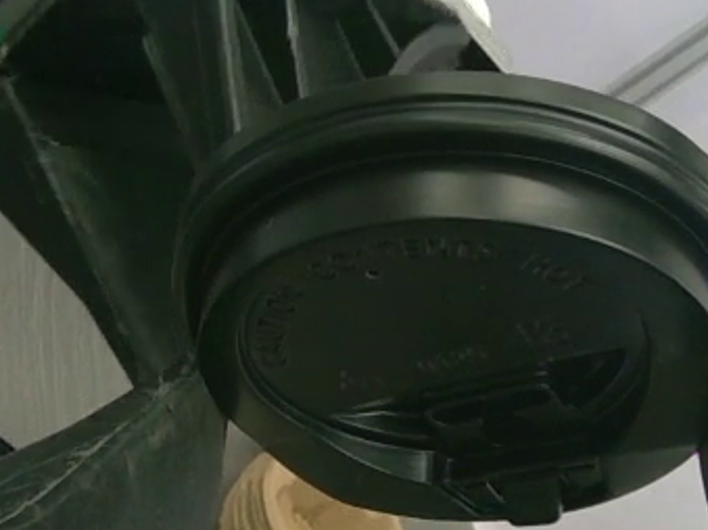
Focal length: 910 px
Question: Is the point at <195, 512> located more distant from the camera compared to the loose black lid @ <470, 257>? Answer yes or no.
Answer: Yes.

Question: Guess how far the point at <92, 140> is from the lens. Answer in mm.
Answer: About 195mm.

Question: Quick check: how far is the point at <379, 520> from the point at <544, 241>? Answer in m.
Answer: About 0.501m.

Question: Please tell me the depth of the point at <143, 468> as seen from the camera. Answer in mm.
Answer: About 117mm.

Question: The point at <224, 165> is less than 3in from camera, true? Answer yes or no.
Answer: No.

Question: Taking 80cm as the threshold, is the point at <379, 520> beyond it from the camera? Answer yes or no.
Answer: No.

